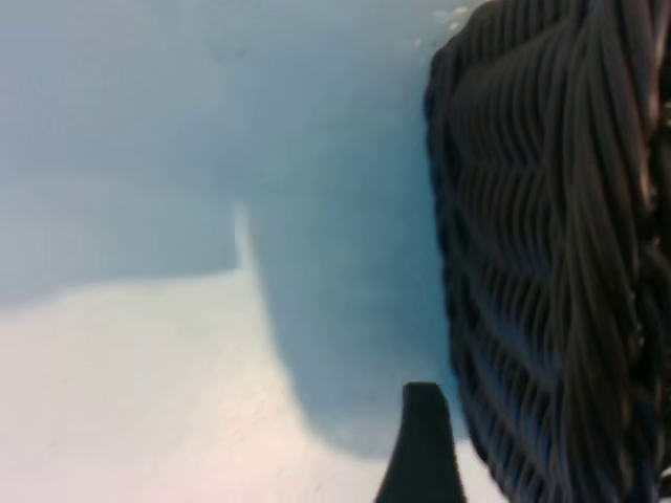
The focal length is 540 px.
The estimated depth of the outer wall located at <544, 262> from the camera is 10 centimetres.
The z-distance from the camera to pixel <60, 181> is 12 centimetres.
Pixel <464, 208> sits 14 centimetres from the camera.
A string stretched from pixel <390, 57> to pixel <464, 208> would measure 5 centimetres.
The estimated distance from the outer wall located at <544, 262> to pixel <386, 89> is 7 centimetres.
The distance from the camera to pixel <390, 57> comes out to 15 centimetres.
